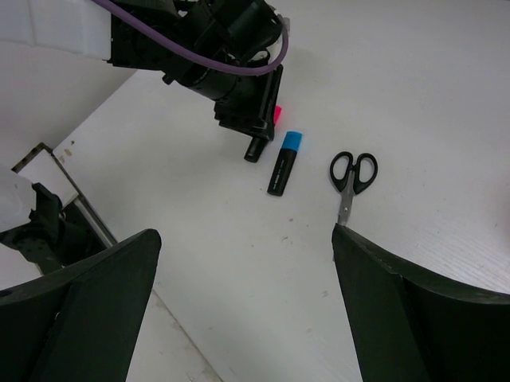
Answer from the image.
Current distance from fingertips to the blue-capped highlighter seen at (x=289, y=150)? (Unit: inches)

13.3

